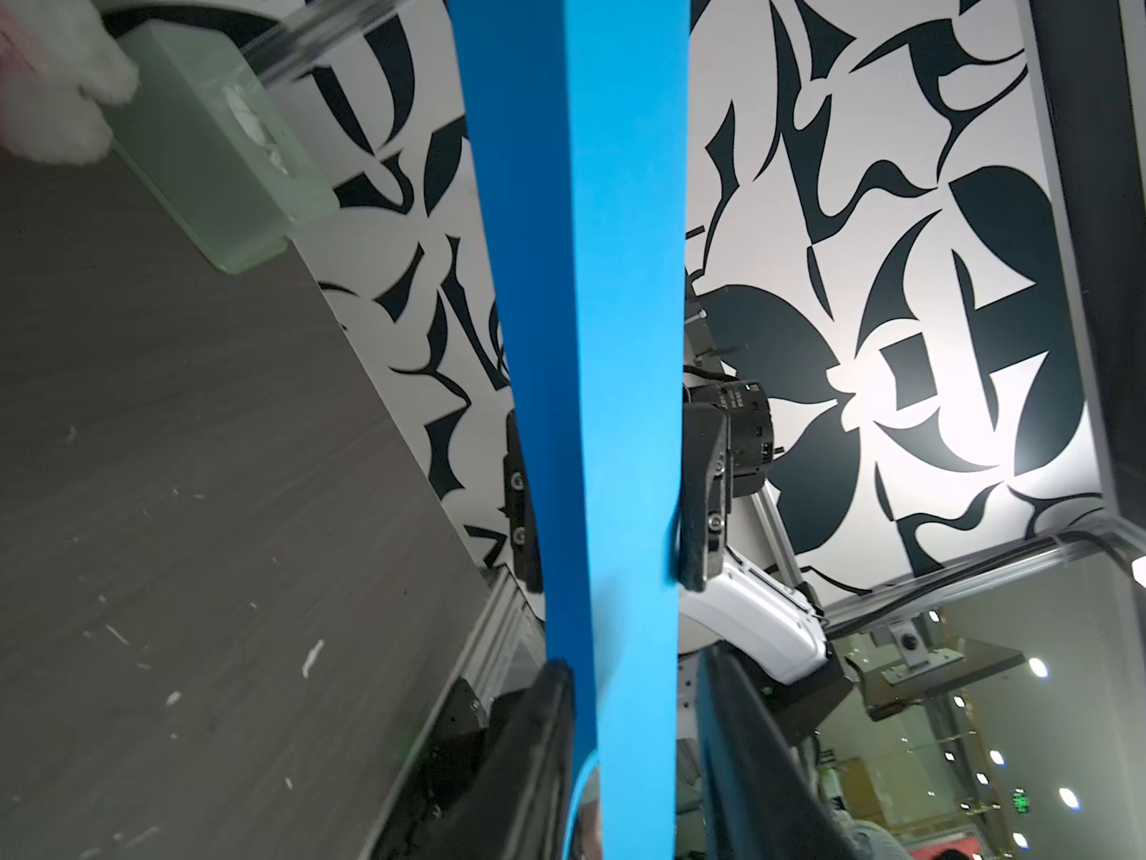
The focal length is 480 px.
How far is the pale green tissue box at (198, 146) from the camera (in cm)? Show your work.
Real size ≈ 15.1 cm
Endpoints: (145, 183), (270, 98)
Apparent size = √((270 − 145)² + (183 − 98)²) = 151 px
Depth = focal length × real size ÷ apparent size = 480 × 15.1 ÷ 151 = 48.0 cm
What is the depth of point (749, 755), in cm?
6.8
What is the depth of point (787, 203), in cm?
65.0
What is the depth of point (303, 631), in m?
0.456
